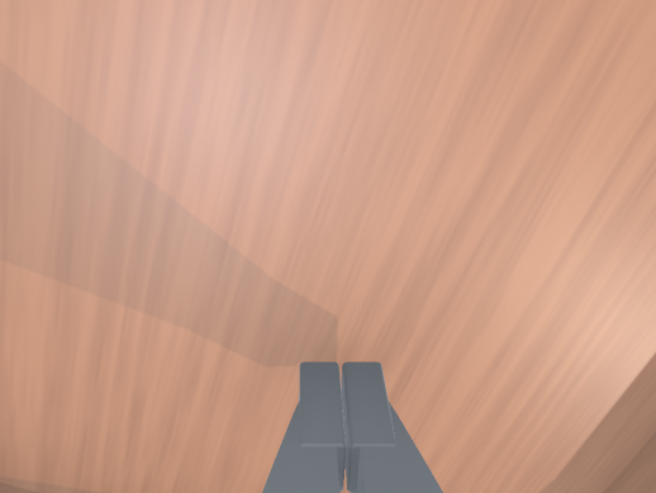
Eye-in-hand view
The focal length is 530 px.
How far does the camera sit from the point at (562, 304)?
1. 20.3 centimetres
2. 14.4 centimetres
2

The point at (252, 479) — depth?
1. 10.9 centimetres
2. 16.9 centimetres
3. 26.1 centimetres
2

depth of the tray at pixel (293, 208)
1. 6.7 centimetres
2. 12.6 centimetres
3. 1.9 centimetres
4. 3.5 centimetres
2

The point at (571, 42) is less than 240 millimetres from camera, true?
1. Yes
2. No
1

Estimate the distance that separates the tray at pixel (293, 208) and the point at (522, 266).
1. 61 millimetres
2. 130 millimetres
1

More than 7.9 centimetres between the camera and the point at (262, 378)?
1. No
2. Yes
2

